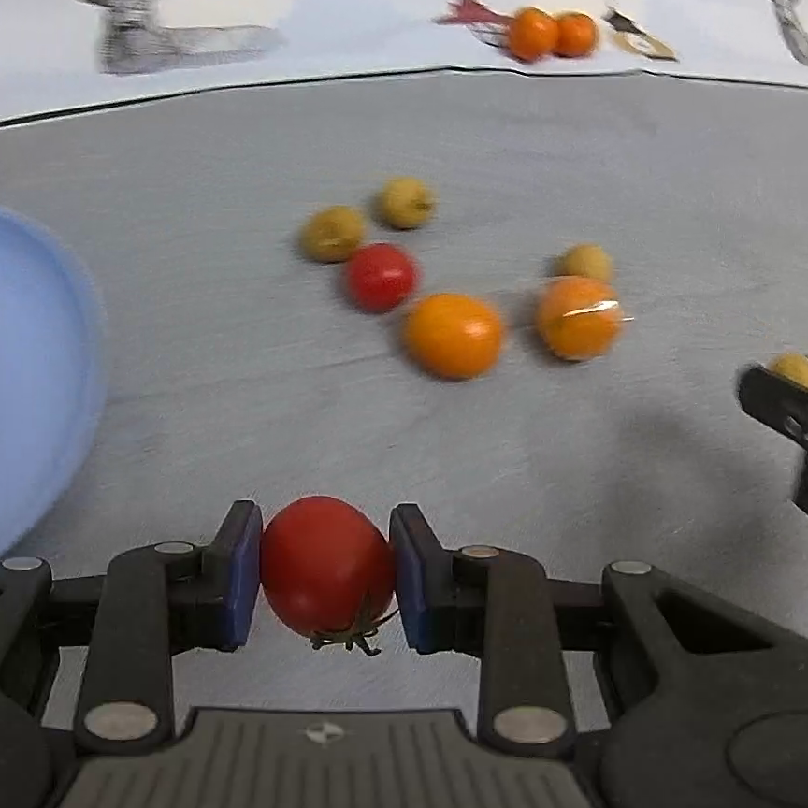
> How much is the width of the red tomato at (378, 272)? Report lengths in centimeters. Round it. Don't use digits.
three centimetres
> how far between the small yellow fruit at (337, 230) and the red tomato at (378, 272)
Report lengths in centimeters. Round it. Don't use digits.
three centimetres
